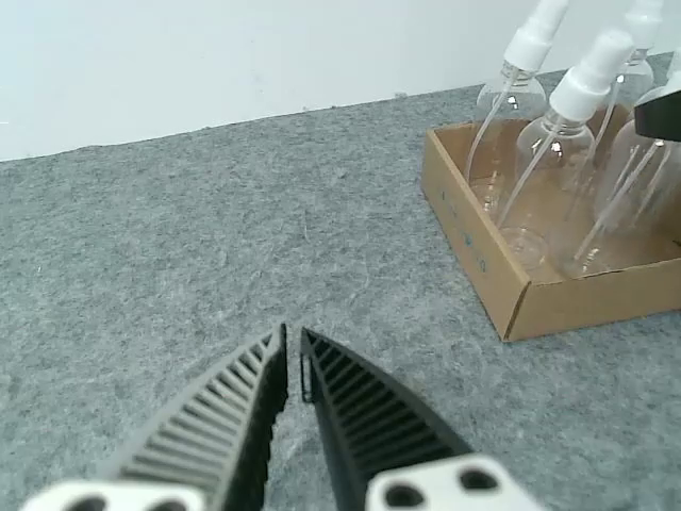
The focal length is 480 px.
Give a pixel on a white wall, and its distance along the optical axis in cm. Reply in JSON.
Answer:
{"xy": [213, 52], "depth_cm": 43.7}

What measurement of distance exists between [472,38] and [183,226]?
1.128 feet

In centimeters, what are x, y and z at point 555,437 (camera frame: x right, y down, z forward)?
(10.9, 8.9, 24.2)

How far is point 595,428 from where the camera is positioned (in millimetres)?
245

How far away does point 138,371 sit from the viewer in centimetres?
27.3

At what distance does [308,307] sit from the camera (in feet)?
0.980

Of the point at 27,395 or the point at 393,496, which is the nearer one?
the point at 393,496

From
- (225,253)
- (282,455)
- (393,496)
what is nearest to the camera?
(393,496)

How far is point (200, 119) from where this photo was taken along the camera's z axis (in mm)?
470

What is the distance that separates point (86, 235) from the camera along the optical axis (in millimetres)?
351

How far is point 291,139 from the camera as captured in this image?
0.414 metres

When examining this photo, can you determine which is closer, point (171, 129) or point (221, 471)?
point (221, 471)

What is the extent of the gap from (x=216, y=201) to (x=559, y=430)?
27.2 cm

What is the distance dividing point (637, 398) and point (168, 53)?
436mm

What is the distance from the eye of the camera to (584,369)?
0.267 metres

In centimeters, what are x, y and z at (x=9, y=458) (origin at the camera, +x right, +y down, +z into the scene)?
(-17.0, 10.2, 24.5)

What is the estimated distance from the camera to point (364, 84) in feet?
1.605

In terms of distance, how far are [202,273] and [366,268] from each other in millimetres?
109
